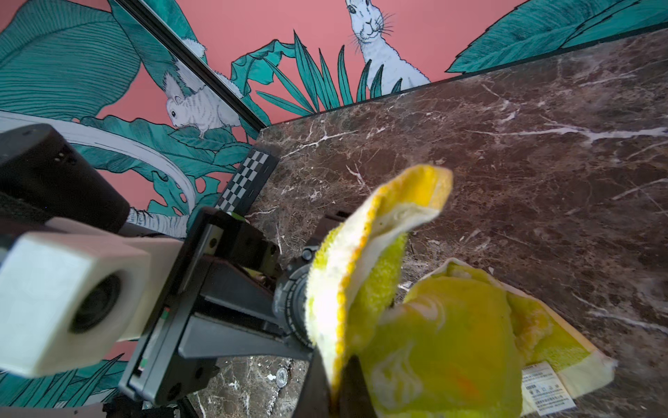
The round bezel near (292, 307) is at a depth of 10.7 centimetres.
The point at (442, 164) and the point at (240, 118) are 72.2 centimetres apart.
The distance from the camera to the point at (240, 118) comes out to 83.7 centimetres.
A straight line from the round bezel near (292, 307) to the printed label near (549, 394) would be 27.0 centimetres long.
